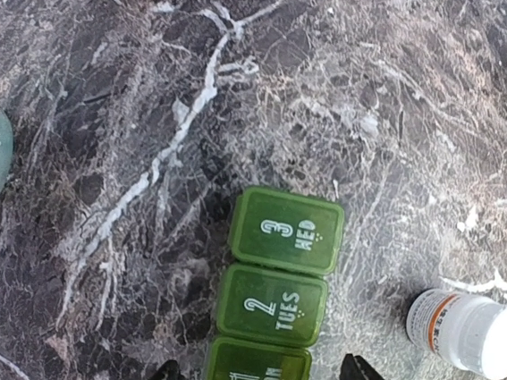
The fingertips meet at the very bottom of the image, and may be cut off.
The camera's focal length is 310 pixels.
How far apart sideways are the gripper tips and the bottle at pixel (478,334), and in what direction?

7.7 cm right

